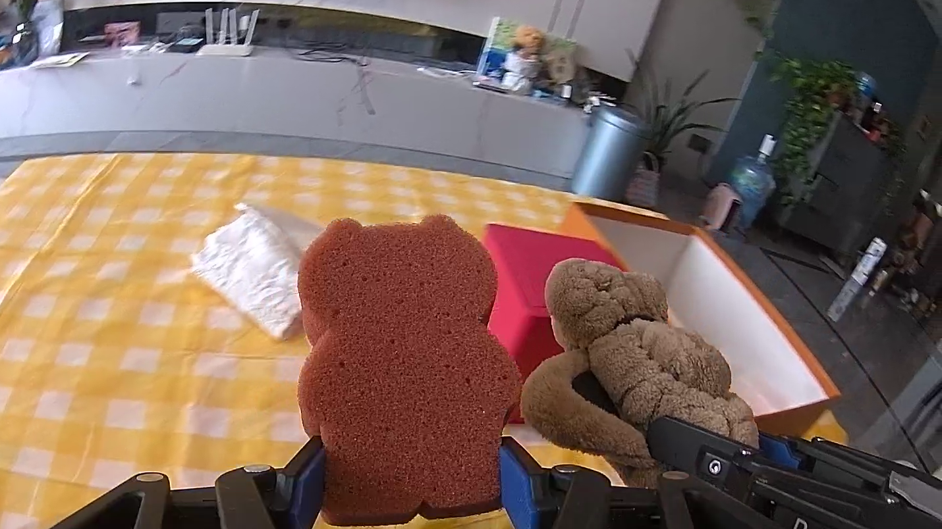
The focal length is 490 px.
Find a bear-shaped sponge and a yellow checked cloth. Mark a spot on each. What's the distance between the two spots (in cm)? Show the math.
Bear-shaped sponge: pixel (402, 366), depth: about 14.7 cm
Yellow checked cloth: pixel (53, 340), depth: about 34.4 cm
Difference in the image plane: about 31.3 cm
Depth difference = 34.4 - 14.7 = 19.7 cm
Distance = sqrt(difference in the image plane^2 + depth difference^2) = sqrt(31.3^2 + 19.7^2) = 37.0 cm
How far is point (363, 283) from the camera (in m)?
0.154
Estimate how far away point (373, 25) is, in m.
1.715
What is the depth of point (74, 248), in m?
0.436
